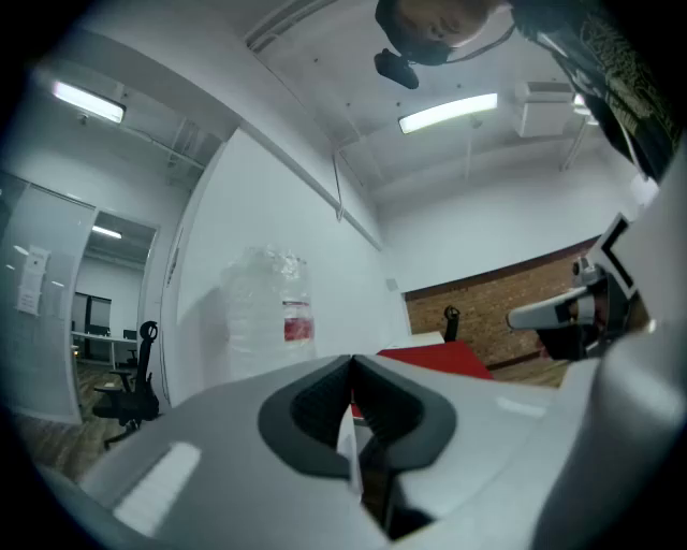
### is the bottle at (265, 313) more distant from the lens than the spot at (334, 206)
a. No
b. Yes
a

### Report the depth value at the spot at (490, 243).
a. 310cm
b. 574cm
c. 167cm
c

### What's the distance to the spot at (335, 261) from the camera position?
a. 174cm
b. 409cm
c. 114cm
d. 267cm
c

